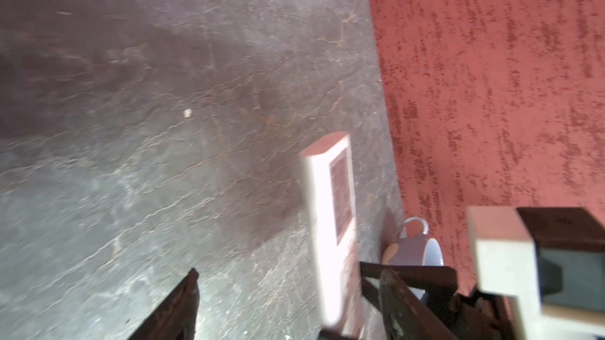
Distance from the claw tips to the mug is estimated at 38.9 cm.
